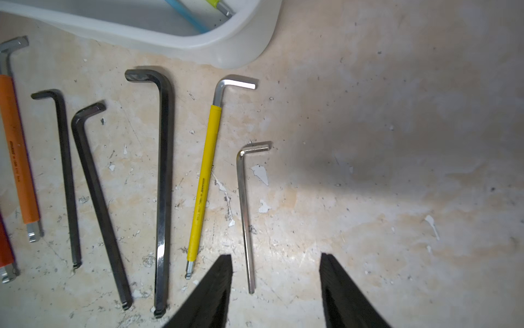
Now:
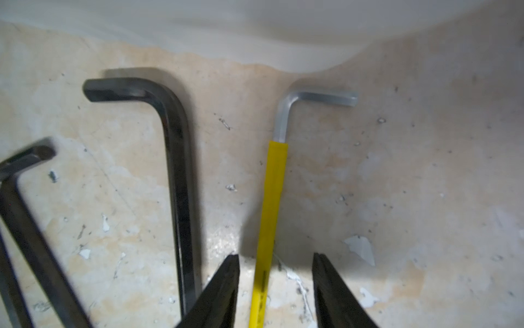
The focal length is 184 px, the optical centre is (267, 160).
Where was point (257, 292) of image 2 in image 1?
[200, 194]
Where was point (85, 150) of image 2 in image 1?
[121, 107]
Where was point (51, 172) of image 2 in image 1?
[102, 119]
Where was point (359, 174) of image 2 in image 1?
[260, 128]
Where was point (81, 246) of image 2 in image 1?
[110, 163]
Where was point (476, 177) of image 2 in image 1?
[323, 133]
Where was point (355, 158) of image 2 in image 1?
[257, 119]
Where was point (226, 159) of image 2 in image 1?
[190, 116]
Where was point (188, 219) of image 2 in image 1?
[167, 147]
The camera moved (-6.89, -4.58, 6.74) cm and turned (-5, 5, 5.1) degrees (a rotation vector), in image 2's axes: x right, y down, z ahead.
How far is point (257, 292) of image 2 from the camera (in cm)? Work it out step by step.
In image 1: (200, 194)
Lens distortion: small, but non-square pixels can throw off triangulation
Depth ≈ 10.0 cm
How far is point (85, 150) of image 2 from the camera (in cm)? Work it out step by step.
In image 1: (121, 107)
Lens distortion: small
Without the rotation = (121, 107) rotated by (5, -5, -5.1) degrees = (83, 100)
Disparity in y = 100 - 150 = -50 px
Pixels from centre = 100 - 160 = -60 px
Depth = (focal length * move down - pixels from centre * move ahead) / disparity = (184 * (-4.58) - (-60) * 6.74) / (-50) = (-842.72 - (-404.4)) / (-50) = -438.32 / (-50) = 8.8 cm
